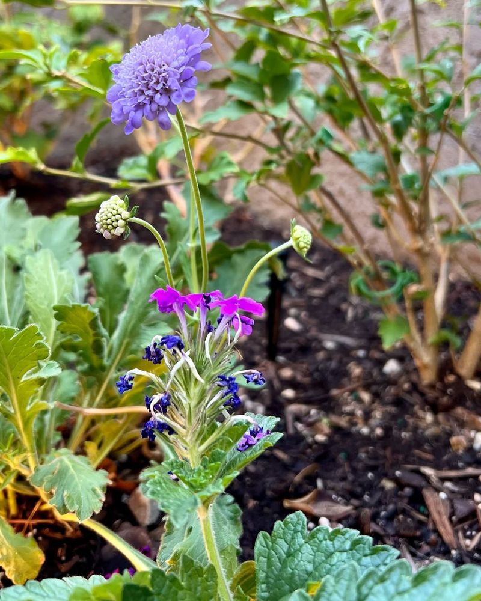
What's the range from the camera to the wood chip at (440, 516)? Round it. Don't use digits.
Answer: fifty-one centimetres
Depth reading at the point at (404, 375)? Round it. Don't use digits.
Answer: sixty-two centimetres
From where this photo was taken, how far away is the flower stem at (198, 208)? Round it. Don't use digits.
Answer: thirty-nine centimetres
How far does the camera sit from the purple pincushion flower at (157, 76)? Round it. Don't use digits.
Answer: thirty-six centimetres
